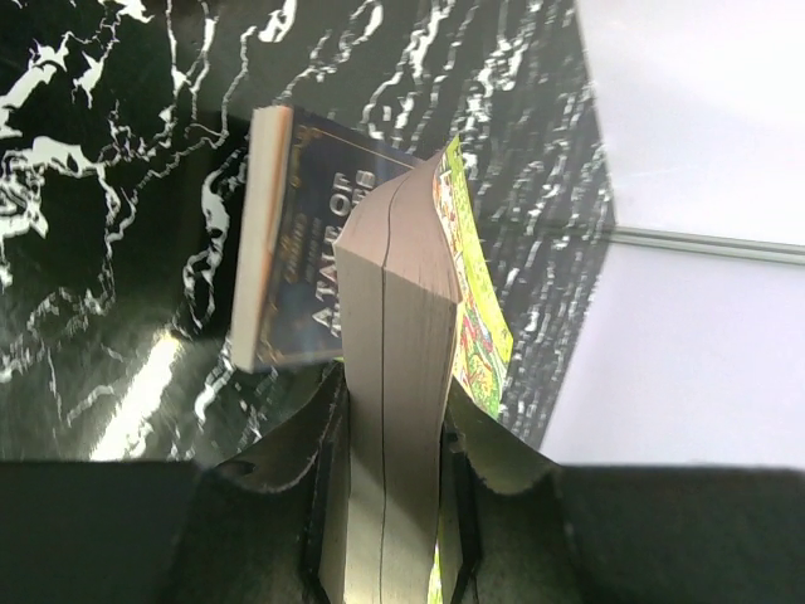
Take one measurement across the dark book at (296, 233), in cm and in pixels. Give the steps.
Real span ≈ 15.0 cm
Opposite edges: (242, 369), (340, 125)
Span in the image = √((340 − 242)² + (369 − 125)²) = 263 px
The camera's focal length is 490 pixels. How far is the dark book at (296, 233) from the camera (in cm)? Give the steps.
Depth = focal length × real span / span in the image = 490 × 15.0 / 263 = 27.9 cm
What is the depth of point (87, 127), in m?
0.223
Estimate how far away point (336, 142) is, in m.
0.283
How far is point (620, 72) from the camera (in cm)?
70.7
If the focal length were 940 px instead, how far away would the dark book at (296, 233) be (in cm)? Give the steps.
Depth = focal length × real span / span in the image = 940 × 15.0 / 263 = 53.6 cm
